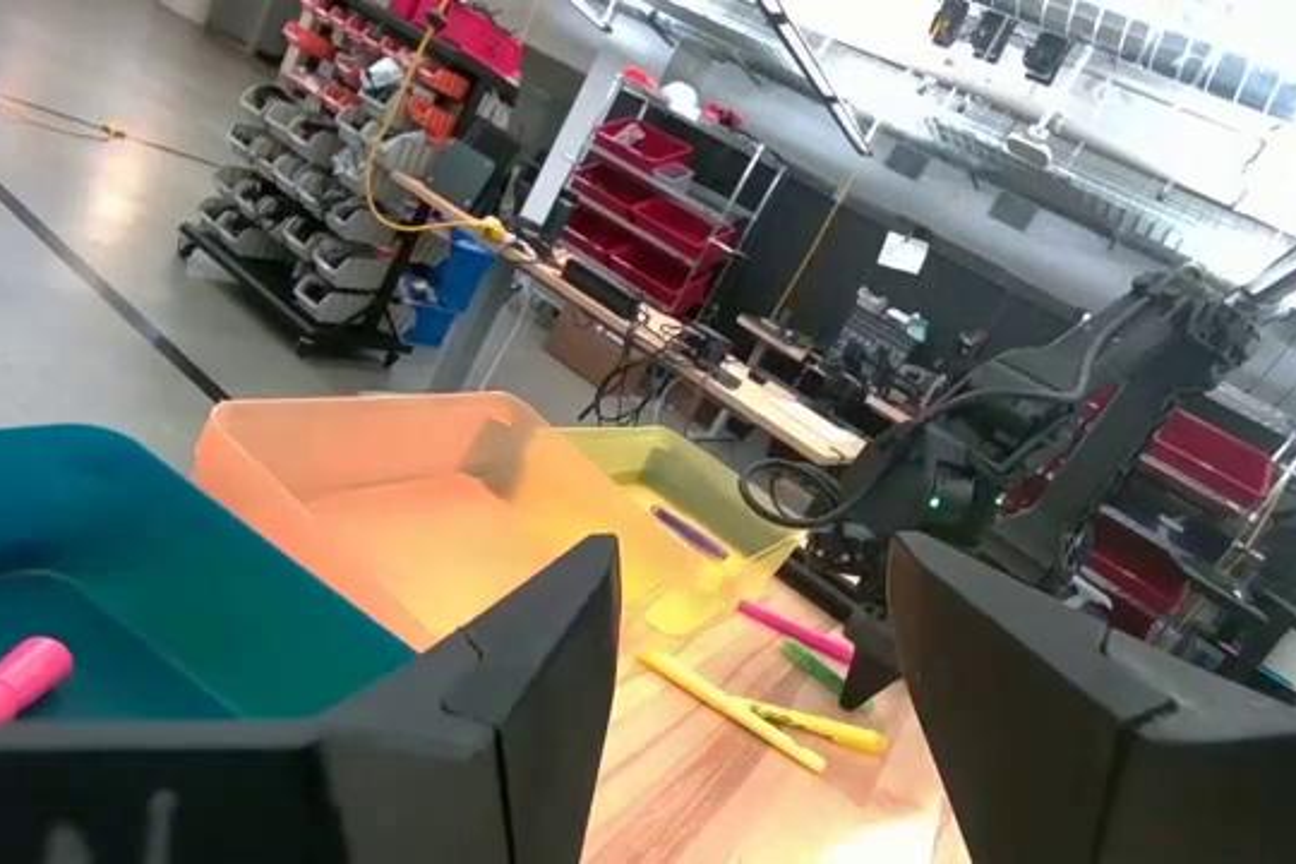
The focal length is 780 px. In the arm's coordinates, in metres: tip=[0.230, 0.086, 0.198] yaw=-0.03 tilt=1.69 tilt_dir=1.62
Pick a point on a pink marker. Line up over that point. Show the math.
Pink marker: at (37, 663)
Going straight down, the gripper lands: below the image
Offset right in the image ≈ -0.153 m
Offset up in the image ≈ 0.133 m
Image right, in the arm's axes = (cos(yaw), sin(yaw)) = (cos(-0.03), sin(-0.03)) = (1.000, -0.030)
Image up, in the arm's axes = (-sin(yaw), cos(yaw)) = (0.030, 1.000)
Move = offset right × image right + offset up × image up = -0.153 × (1.000, -0.030) + 0.133 × (0.030, 1.000) = (-0.149, 0.138) m
Goal = tip + move = (0.230, 0.086) + (-0.149, 0.138) = (0.081, 0.224) m
Length of the move = √((-0.149)² + 0.138²) = 0.203 m
Lined up before the move (within 0.02 m)? 0.203 ≥ 0.02, so no
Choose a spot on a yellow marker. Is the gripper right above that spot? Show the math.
Yellow marker: at (728, 706)
Going straight down, the gripper lands: below the image
Offset right in the image ≈ 0.129 m
Offset up in the image ≈ 0.346 m
Image right, in the arm's axes = (cos(yaw), sin(yaw)) = (cos(-0.03), sin(-0.03)) = (1.000, -0.030)
Image up, in the arm's axes = (-sin(yaw), cos(yaw)) = (0.030, 1.000)
Move = offset right × image right + offset up × image up = 0.129 × (1.000, -0.030) + 0.346 × (0.030, 1.000) = (0.139, 0.342) m
Goal = tip + move = (0.230, 0.086) + (0.139, 0.342) = (0.369, 0.428) m
Length of the move = √(0.139² + 0.342²) = 0.369 m
Lined up (within 0.02 m)? 0.369 ≥ 0.02, so no
